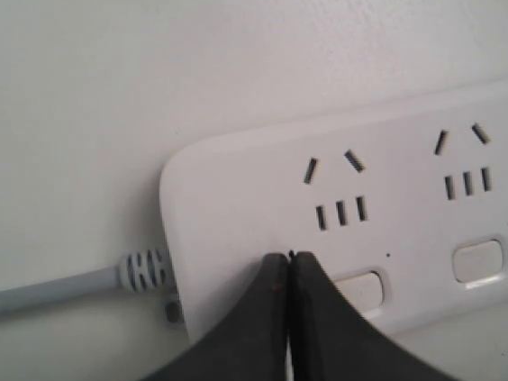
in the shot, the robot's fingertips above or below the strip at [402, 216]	below
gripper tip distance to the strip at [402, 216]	44mm
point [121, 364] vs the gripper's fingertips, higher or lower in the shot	lower
